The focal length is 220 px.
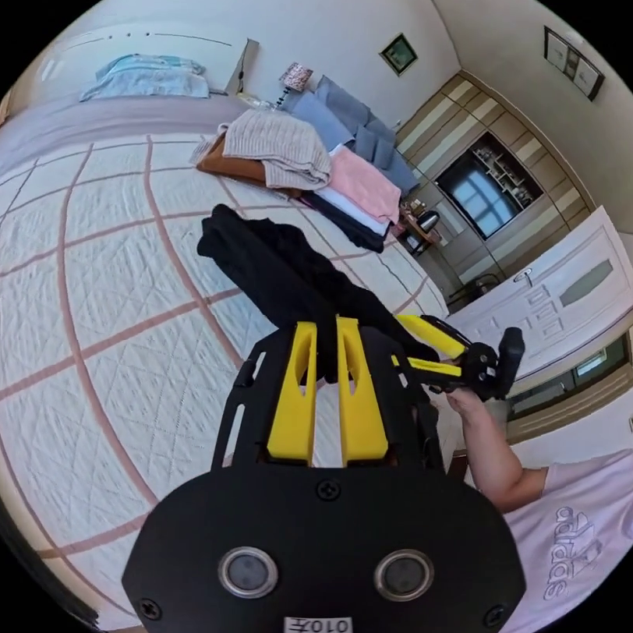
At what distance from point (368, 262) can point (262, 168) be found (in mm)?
391

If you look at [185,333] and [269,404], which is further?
[185,333]

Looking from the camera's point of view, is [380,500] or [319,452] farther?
[319,452]

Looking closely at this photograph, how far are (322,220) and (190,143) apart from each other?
0.501 m

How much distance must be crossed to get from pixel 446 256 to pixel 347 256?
344.3 centimetres

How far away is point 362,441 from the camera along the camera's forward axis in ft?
0.206

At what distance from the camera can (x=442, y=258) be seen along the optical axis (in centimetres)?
320.2

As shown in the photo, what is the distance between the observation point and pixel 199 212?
1.243 feet

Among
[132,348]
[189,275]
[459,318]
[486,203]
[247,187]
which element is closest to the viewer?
[132,348]

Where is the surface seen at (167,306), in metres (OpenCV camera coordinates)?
(-0.204, -0.014, 0.259)

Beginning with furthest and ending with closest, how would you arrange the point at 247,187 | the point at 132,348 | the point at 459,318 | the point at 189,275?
the point at 459,318 > the point at 247,187 > the point at 189,275 > the point at 132,348

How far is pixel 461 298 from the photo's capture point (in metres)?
2.562

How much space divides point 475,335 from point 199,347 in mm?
2364

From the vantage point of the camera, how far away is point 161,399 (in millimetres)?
203

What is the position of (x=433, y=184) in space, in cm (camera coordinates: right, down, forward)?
(188.6, -216.0, 290.3)

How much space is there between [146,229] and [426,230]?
7.809ft

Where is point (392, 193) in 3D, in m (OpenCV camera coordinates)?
(0.261, -0.424, 0.664)

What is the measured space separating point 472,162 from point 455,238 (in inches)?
53.35

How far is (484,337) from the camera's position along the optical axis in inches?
70.10

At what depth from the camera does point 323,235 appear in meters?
0.571

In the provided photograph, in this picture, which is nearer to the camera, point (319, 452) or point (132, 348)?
point (132, 348)

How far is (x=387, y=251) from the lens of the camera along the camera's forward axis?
741 millimetres

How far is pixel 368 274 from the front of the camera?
1.916 ft
